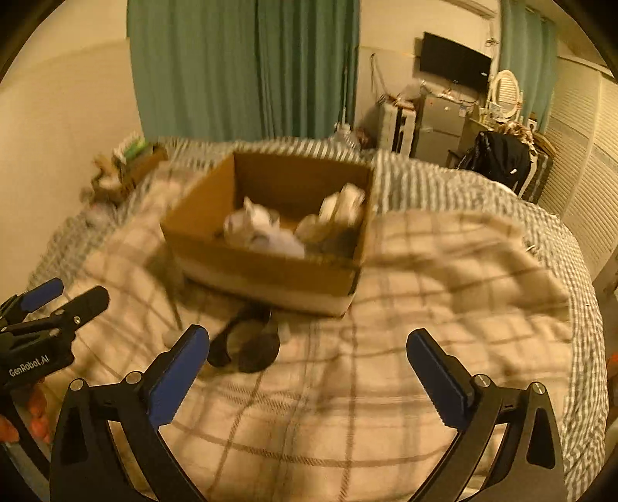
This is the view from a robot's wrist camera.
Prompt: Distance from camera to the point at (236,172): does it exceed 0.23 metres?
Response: Yes

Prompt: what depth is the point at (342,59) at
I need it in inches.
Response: Roughly 63.3 inches.

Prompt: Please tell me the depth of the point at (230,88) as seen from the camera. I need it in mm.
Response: 1344 millimetres, roughly.

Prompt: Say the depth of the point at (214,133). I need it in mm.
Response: Estimated at 1305 millimetres.

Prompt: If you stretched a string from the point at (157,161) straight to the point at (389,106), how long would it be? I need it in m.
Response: Roughly 1.698 metres in a straight line.

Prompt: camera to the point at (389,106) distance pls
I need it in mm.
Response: It's 1499 millimetres away.

